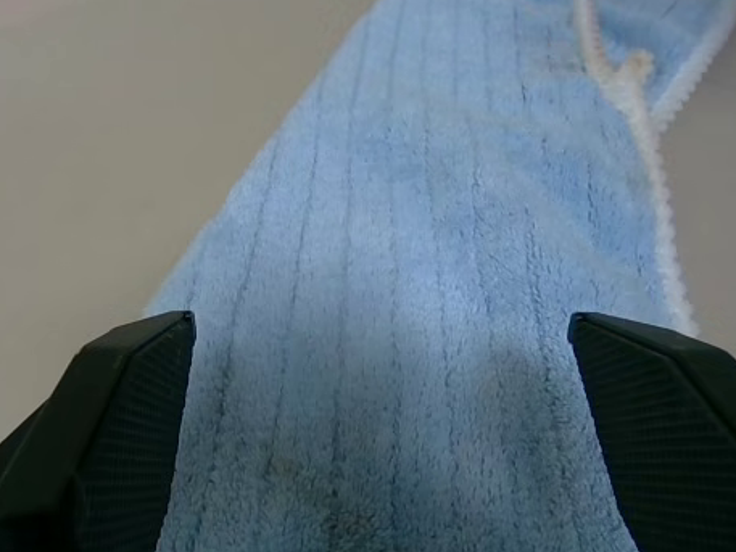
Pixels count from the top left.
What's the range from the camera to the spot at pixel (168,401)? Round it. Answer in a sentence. The spot at pixel (168,401) lies at roughly 9 cm from the camera.
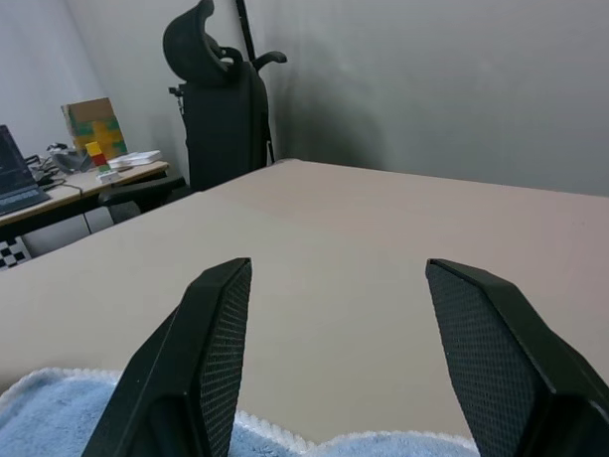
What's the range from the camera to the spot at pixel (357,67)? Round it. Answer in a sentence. The spot at pixel (357,67) lies at roughly 86 cm from the camera.
